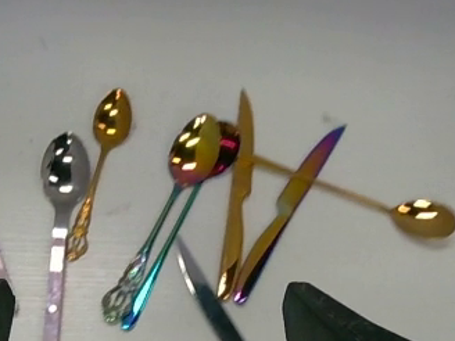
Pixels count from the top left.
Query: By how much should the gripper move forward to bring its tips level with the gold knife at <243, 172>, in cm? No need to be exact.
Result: 27 cm
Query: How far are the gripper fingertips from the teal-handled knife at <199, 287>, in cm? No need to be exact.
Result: 30 cm
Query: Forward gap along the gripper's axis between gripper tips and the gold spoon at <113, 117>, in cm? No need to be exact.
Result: 30 cm
